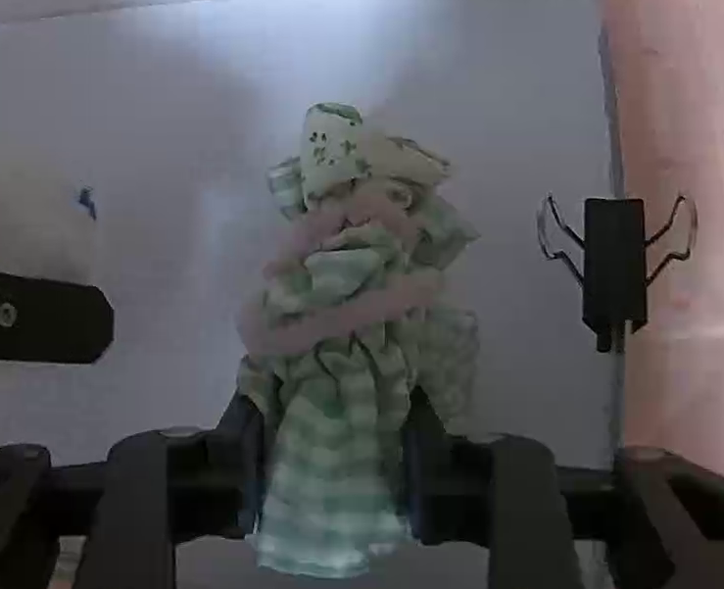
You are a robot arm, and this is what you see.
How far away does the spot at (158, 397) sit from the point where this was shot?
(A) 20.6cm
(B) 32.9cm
(A)
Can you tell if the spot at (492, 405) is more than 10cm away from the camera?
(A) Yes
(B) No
(A)
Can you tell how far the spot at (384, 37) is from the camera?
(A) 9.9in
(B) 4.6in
(A)
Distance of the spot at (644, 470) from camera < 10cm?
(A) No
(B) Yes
(B)
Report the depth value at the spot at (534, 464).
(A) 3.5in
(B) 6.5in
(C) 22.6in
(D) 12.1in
(A)
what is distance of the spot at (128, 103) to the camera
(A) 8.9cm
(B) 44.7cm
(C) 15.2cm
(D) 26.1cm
(D)
